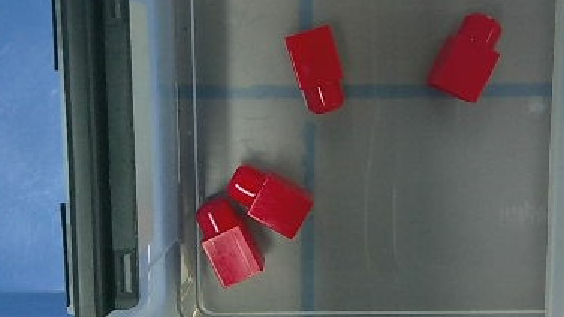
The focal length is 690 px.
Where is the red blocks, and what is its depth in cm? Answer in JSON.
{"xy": [314, 69], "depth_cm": 46.7}
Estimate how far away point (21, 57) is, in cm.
51.1
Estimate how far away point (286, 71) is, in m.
0.50
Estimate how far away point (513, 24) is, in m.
0.49
